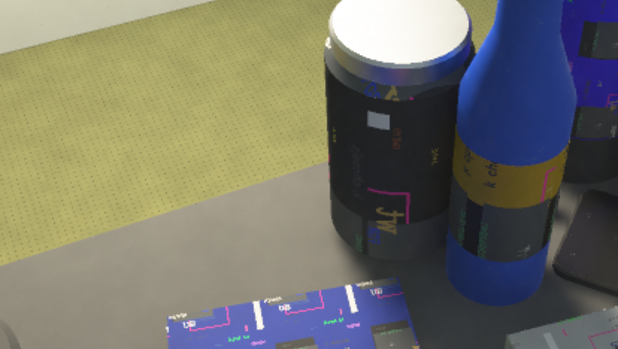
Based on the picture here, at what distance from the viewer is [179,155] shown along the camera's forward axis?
5.591ft

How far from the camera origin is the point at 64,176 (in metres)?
1.680

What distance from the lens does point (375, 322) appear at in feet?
1.798

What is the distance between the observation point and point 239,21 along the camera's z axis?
1969 millimetres

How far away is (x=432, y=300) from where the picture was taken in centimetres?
57.9

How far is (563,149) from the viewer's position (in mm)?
499

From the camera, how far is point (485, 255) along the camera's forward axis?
0.545 meters
